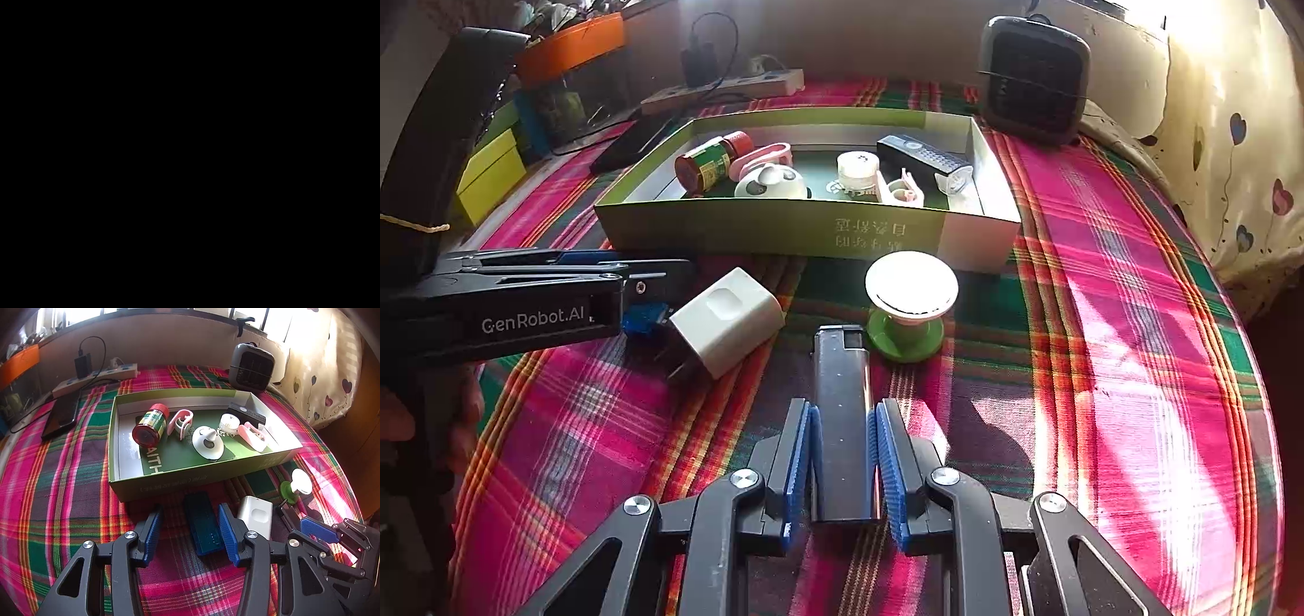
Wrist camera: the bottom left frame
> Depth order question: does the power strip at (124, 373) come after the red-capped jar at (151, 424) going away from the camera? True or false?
True.
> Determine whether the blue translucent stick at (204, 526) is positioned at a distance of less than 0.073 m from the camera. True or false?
False.
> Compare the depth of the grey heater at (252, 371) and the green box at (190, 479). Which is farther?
The grey heater.
